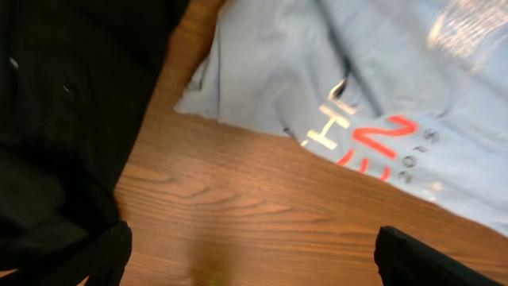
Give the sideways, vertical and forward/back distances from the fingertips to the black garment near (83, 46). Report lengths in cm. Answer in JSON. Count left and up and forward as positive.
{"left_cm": 12.9, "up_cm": 5.3, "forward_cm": 13.4}

